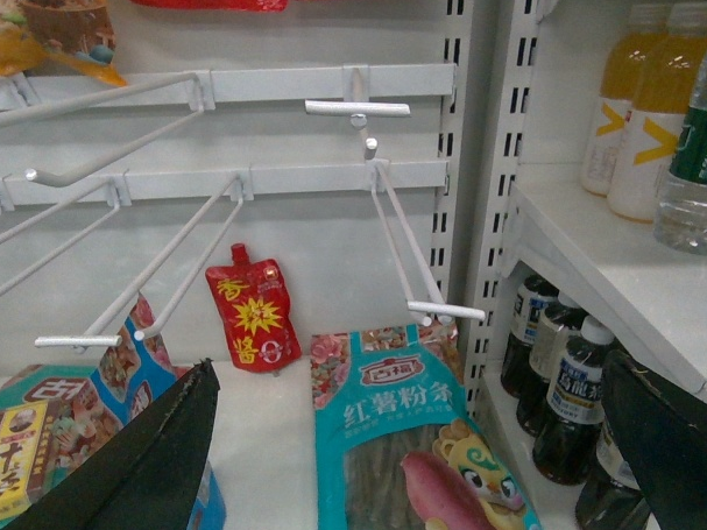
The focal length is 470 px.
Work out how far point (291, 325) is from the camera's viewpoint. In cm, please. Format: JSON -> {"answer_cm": 61.6}
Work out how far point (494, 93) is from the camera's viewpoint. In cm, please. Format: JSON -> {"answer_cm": 52.5}
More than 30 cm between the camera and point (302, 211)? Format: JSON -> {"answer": true}
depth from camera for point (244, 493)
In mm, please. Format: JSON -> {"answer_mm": 465}
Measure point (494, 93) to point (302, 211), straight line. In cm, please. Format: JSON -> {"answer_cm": 25.5}
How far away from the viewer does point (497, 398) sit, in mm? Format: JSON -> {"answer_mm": 652}
